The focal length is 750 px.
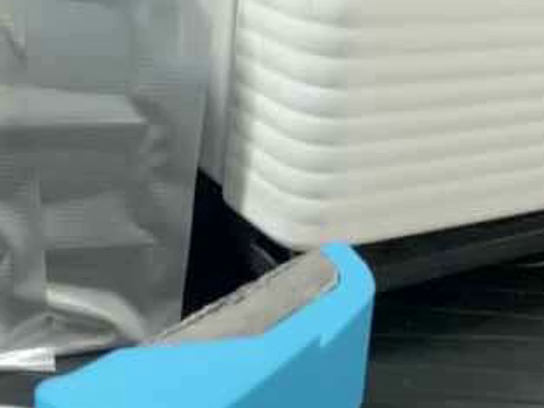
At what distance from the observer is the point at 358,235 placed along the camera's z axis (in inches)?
8.39

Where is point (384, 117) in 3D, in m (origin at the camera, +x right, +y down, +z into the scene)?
(0.029, -0.023, 0.197)

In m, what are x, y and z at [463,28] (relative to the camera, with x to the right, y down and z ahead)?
(0.049, -0.045, 0.195)

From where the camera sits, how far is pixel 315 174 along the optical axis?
0.198 metres

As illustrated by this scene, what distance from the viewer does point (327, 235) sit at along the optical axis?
0.207 m

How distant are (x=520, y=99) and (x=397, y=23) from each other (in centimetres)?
5.2

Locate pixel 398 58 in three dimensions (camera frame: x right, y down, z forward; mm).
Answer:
(32, -37, 191)

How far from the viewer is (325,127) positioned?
19.2 cm

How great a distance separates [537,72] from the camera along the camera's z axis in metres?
0.215

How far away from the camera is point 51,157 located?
0.193 m

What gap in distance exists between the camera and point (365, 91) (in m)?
0.190

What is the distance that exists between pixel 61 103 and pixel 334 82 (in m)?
0.069

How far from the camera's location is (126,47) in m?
0.186

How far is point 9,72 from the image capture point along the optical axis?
180mm

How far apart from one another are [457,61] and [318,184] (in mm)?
49
